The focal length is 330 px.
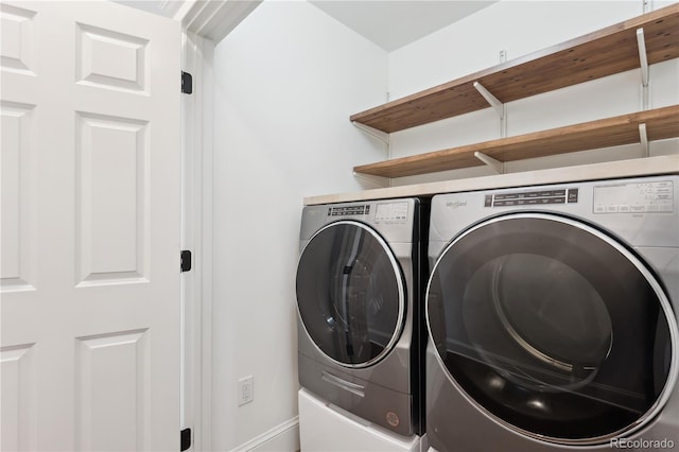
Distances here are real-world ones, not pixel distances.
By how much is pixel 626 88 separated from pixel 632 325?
1.26 metres

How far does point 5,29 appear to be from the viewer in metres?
1.00

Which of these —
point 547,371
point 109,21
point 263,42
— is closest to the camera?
point 547,371

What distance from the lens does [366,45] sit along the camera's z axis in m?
2.24

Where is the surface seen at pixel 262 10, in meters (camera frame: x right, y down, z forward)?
(-0.39, -1.10, 1.68)

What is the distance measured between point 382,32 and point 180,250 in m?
1.86

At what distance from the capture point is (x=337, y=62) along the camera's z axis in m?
2.06

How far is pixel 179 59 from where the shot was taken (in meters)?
1.27

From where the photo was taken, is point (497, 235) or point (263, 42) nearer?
point (497, 235)

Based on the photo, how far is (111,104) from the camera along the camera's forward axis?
1141 millimetres

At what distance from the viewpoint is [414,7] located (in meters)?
1.93

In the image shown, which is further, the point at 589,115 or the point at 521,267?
the point at 589,115

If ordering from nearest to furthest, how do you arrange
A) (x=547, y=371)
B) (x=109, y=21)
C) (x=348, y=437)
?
(x=547, y=371)
(x=109, y=21)
(x=348, y=437)

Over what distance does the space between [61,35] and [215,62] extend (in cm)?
57

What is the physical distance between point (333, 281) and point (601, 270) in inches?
37.8

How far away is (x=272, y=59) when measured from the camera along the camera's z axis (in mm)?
1721

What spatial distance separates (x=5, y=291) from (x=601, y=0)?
2.66m

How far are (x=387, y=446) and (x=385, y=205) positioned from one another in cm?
94

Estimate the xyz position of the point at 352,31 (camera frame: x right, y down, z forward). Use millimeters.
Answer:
(87, -1272, 2152)

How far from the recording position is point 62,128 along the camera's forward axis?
1.07m

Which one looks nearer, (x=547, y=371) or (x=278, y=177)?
(x=547, y=371)

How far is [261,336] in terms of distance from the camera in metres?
1.63

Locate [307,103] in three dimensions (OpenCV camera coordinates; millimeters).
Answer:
(-185, -701, 1884)
